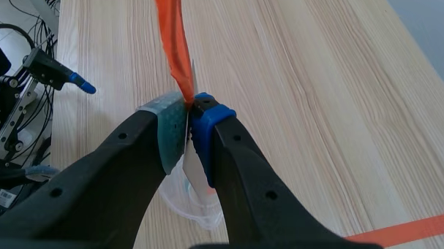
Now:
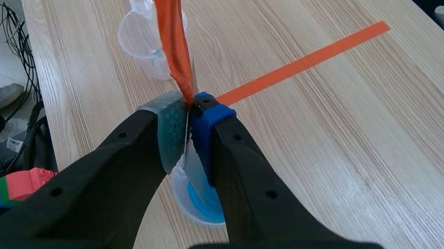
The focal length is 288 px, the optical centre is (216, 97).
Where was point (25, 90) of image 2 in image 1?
[38, 100]
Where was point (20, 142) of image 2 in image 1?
[13, 195]
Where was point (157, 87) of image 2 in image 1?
[186, 220]
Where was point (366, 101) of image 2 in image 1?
out of view
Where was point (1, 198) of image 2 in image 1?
out of view
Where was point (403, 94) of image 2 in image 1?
out of view
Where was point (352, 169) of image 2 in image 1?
out of view
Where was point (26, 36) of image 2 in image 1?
[54, 43]
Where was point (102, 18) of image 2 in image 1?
[140, 104]
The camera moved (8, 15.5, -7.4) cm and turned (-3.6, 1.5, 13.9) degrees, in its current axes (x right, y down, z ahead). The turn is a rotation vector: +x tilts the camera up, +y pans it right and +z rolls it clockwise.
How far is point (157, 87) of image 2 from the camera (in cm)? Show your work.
In image 1: (186, 220)
Lens distortion: small
Corrected for the turn = (186, 220) rotated by (3.6, -1.5, -13.9) degrees = (207, 204)
Disparity in y = 204 - 87 = 117 px
Pixels from centre = 204 - 97 = 107 px
Depth = (focal length * move down - pixels from centre * move ahead) / disparity = (288 * 15.5 - 107 * (-7.4)) / 117 = (4464 - (-791.8)) / 117 = 5255.8 / 117 = 44.9 cm
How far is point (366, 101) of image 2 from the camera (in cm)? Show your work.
In image 1: out of view, so can't triangulate
Estimated depth ~ 39.9 cm
